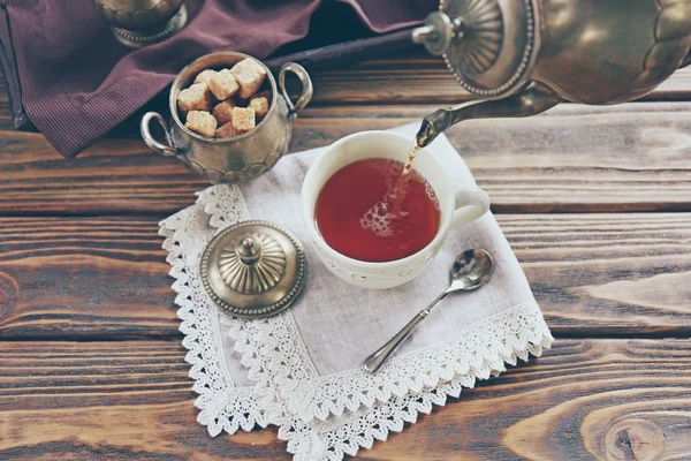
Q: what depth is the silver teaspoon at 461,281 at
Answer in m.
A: Approximately 0.674 m.
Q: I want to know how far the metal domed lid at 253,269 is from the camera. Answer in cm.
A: Close to 67.5 cm.
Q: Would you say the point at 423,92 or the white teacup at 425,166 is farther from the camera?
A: Farther: the point at 423,92
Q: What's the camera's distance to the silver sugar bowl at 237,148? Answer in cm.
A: Close to 66.8 cm.
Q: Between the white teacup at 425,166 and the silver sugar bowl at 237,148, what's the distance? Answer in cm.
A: Just about 12.9 cm.
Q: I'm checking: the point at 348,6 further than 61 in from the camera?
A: Nope
